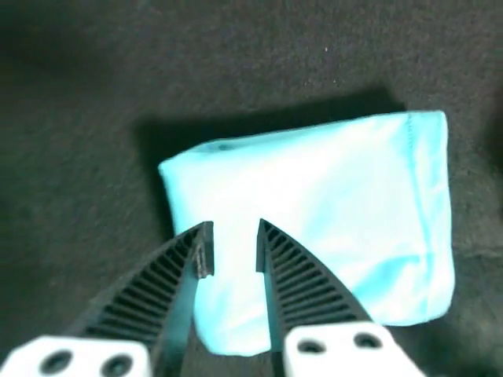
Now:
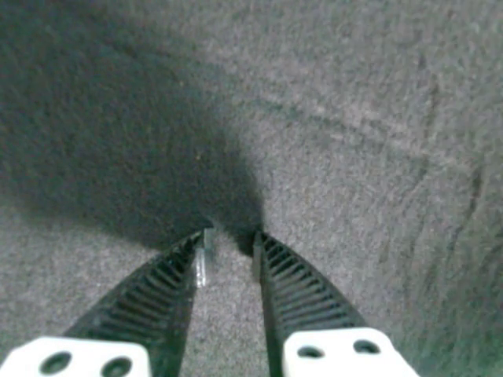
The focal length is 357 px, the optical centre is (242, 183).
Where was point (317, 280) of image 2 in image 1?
on the gripper
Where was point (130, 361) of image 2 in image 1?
on the gripper
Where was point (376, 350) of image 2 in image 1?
on the gripper
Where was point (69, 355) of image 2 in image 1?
on the gripper
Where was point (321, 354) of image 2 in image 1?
on the gripper
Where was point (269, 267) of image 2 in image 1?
on the gripper
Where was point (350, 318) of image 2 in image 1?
on the gripper
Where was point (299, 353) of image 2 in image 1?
on the gripper
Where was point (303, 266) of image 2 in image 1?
on the gripper
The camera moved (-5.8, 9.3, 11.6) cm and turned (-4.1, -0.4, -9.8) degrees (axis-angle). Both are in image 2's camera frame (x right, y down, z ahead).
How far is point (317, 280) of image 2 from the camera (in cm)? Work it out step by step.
Match in image 1: it moves with the camera, so can't triangulate
Estimated depth ~ 10.0 cm
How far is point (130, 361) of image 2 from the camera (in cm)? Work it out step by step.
Match in image 1: it moves with the camera, so can't triangulate
Estimated depth ~ 7.1 cm
